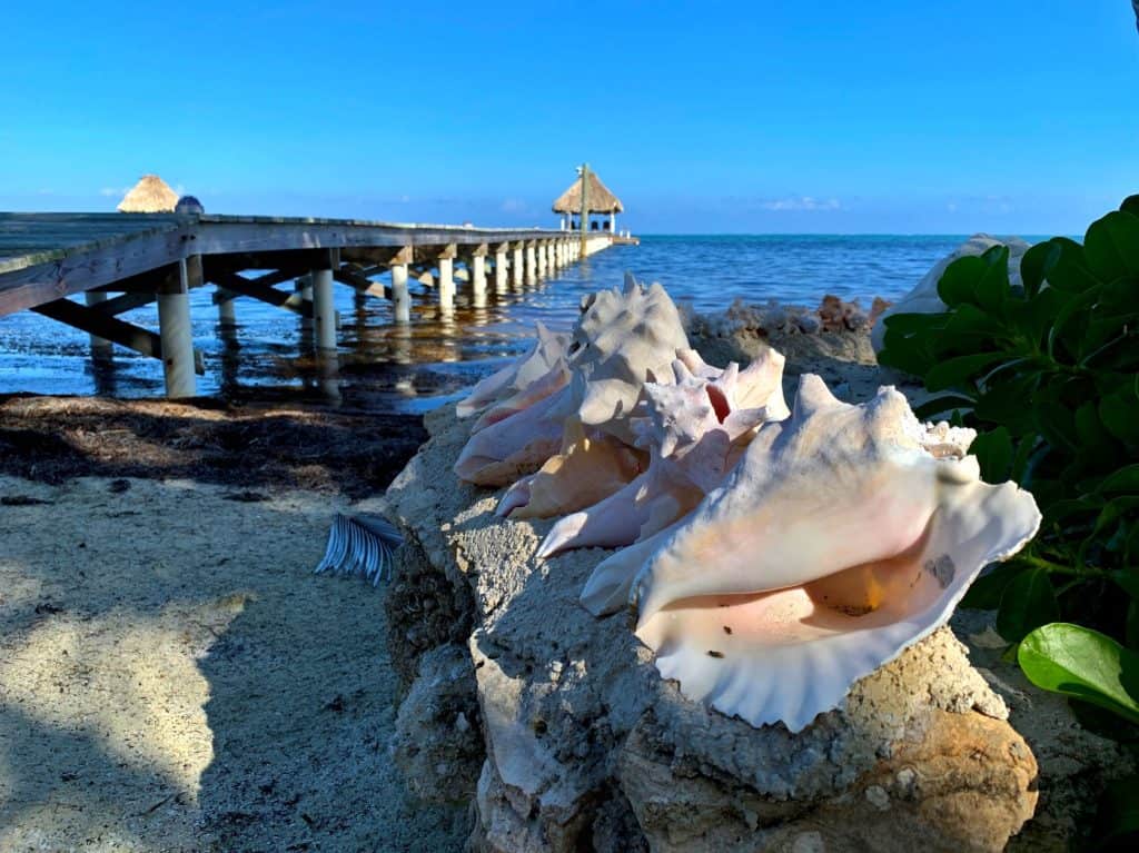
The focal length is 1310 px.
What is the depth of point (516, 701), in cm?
82.0
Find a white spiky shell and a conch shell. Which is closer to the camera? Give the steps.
White spiky shell: at (677, 455), depth ≈ 86.9 cm
Conch shell: at (819, 556), depth ≈ 71.8 cm
Depths: 71.8 < 86.9
Closer to the camera: conch shell
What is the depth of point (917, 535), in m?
0.717
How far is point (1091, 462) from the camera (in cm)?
80.9
